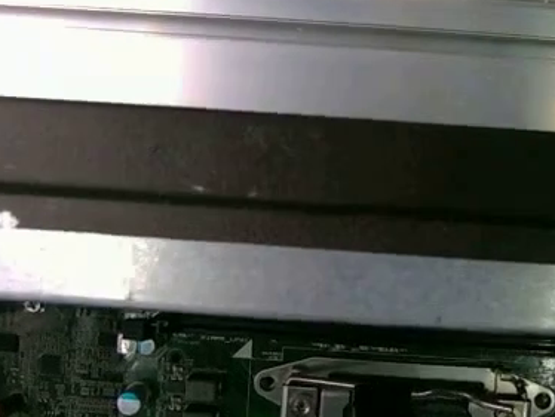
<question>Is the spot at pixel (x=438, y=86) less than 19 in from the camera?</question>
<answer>Yes.</answer>
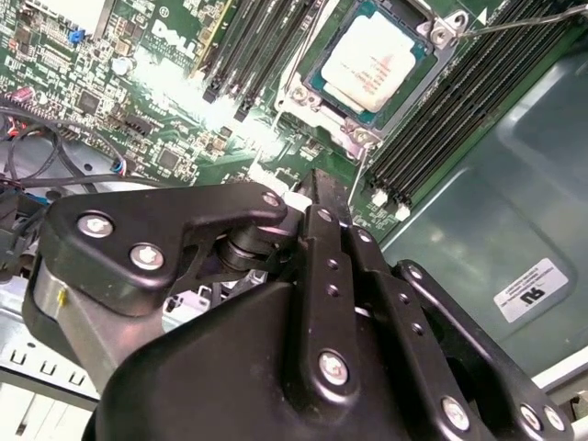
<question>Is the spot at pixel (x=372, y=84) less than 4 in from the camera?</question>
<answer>No.</answer>
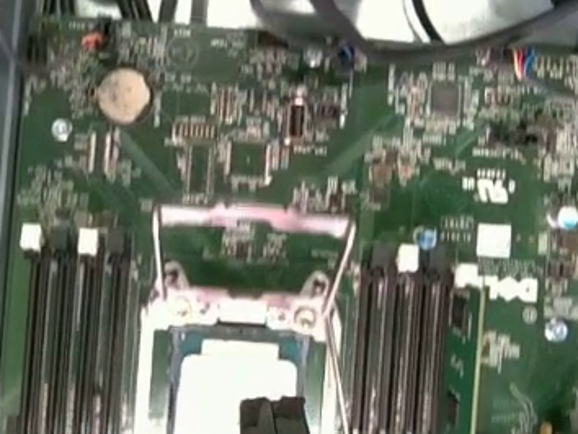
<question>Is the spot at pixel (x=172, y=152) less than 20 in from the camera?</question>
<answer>Yes.</answer>
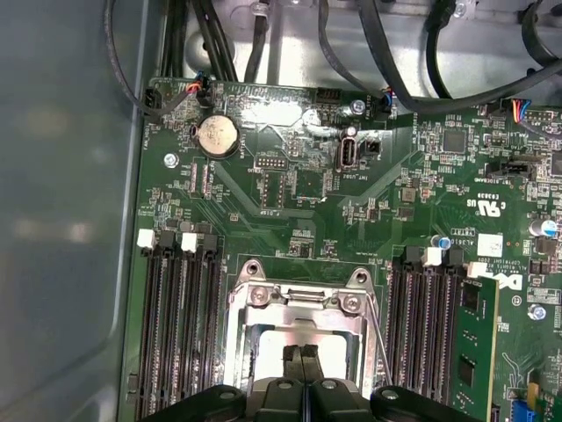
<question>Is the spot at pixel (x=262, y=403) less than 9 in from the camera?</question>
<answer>Yes.</answer>
